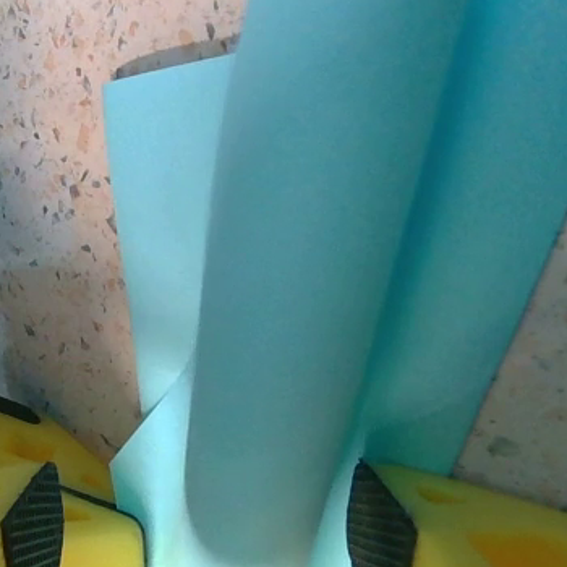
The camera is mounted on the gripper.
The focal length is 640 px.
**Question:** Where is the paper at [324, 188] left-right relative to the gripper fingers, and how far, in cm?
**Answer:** Right 1.4 centimeters

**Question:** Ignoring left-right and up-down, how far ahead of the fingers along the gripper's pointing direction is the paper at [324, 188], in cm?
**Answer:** 0.6 centimeters

